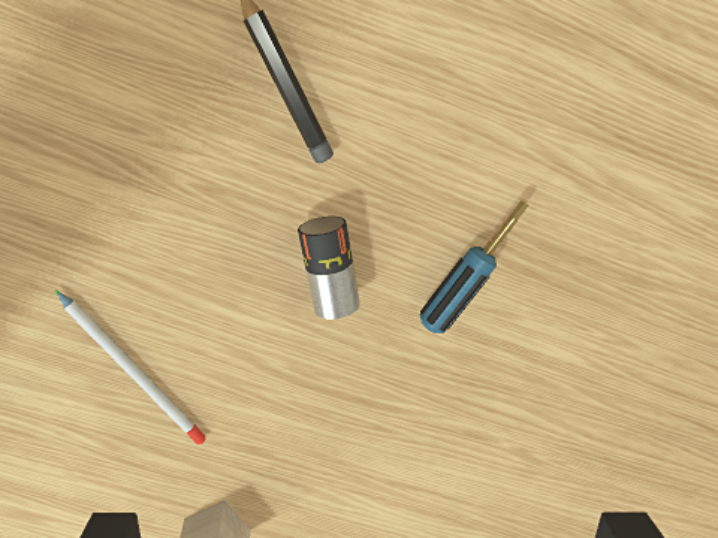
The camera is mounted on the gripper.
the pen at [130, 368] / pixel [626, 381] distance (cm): 30.5
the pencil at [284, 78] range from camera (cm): 27.2
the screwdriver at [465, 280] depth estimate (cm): 31.9
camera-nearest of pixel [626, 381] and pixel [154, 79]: pixel [154, 79]
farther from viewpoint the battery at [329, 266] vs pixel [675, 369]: pixel [675, 369]
